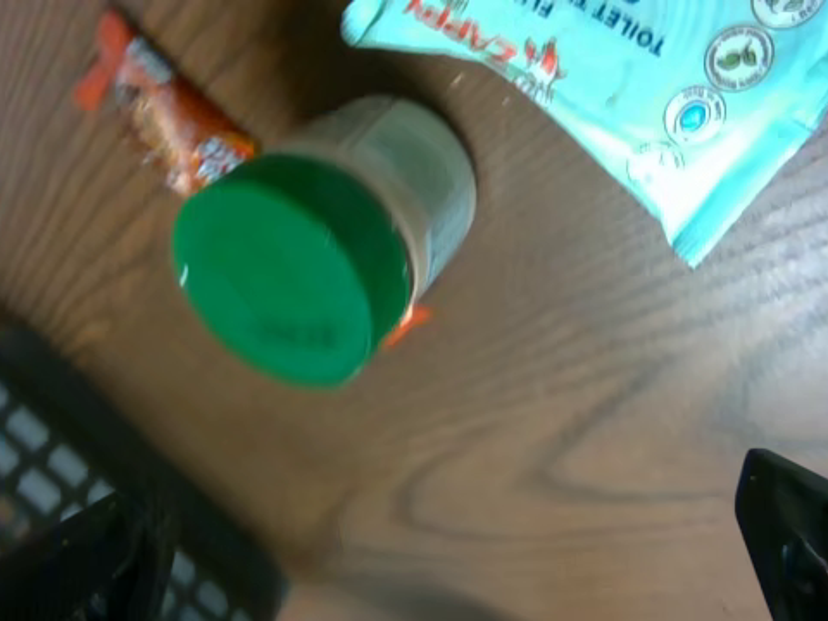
- Swiping on a touchscreen showing this image from the candy bar near column 173, row 121 straight over to the green-lidded jar near column 328, row 259, would the swipe go left or right?
= right
- If the photo is rotated 90 degrees clockwise, which ends up farther right: the candy bar near column 173, row 121 or the green-lidded jar near column 328, row 259?
= the candy bar
- If this photo were turned upside down, would the green-lidded jar near column 328, row 259 show up to the right or left of the teal wipes packet near column 654, row 87?
= right
- If a background remover erased everything farther away than the nearer of the candy bar near column 173, row 121 and the teal wipes packet near column 654, row 87, would the candy bar near column 173, row 121 survive?
= no
- Tearing strips off a print of this image starting at its bottom, which of the candy bar near column 173, row 121 or the green-lidded jar near column 328, row 259 is torn away first?
= the green-lidded jar
- After giving the photo a quarter turn to the left, is the gripper below or above the teal wipes packet near column 654, row 87?
= below
